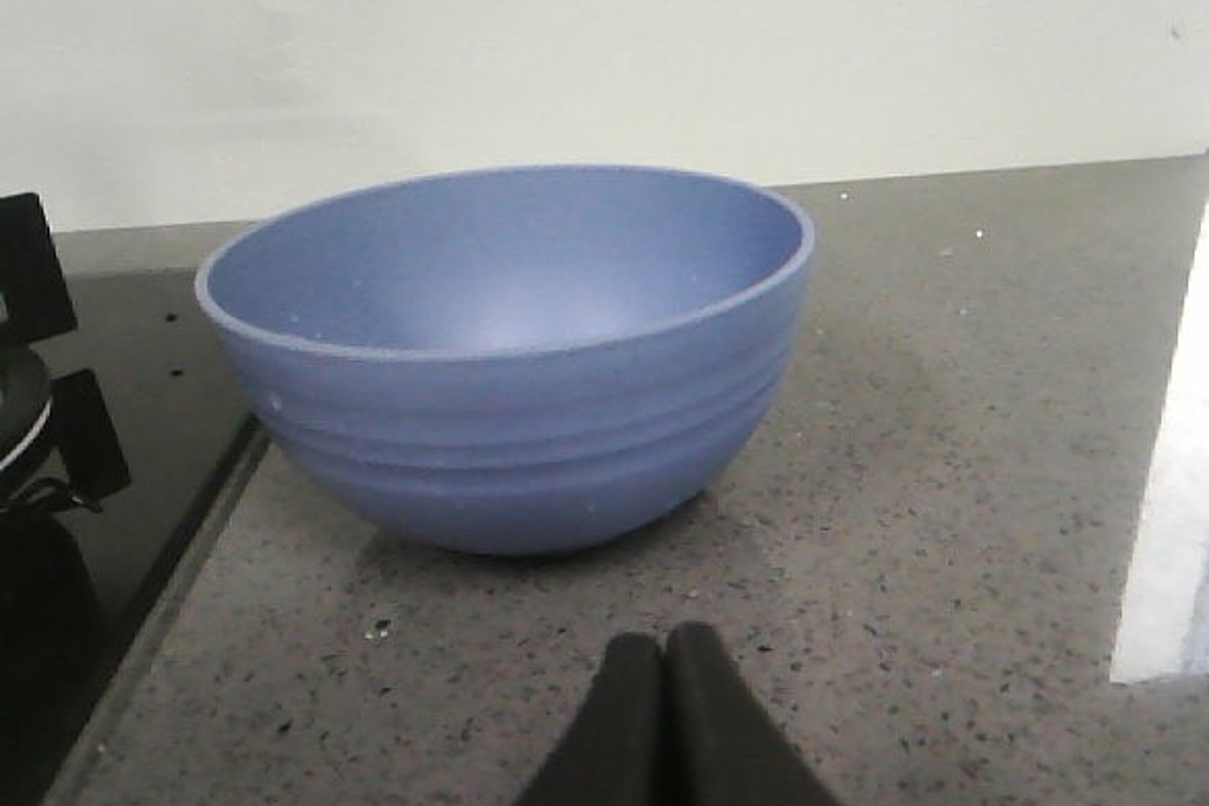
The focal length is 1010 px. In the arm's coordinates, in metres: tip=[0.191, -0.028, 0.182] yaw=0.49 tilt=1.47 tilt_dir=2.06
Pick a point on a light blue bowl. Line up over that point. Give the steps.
Light blue bowl: at (512, 361)
Where the gripper would land: below the picture
Gap right in the picture ≈ -0.028 m
Gap up in the picture ≈ 0.088 m
Picture right, in the arm's axes = (cos(yaw), sin(yaw)) = (cos(0.49), sin(0.49)) = (0.882, 0.471)
Picture up, in the arm's axes = (-sin(yaw), cos(yaw)) = (-0.471, 0.882)
Move = gap right * picture right + gap up * picture up = -0.028 * (0.882, 0.471) + 0.088 * (-0.471, 0.882) = (-0.066, 0.064) m
New position = tip + move = (0.191, -0.028) + (-0.066, 0.064) = (0.125, 0.036) m
Distance to move = sqrt((-0.066)^2 + 0.064^2) = 0.092 m
Lined up already (within 0.02 m)? 0.092 >= 0.02, so no
